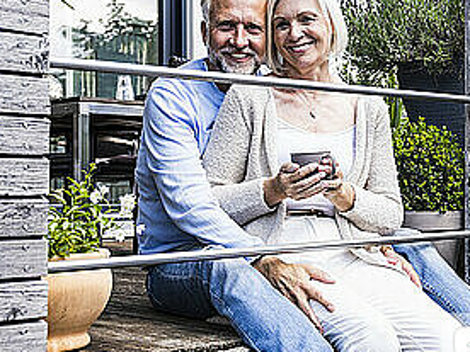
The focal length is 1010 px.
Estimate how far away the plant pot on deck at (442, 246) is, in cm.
247.7
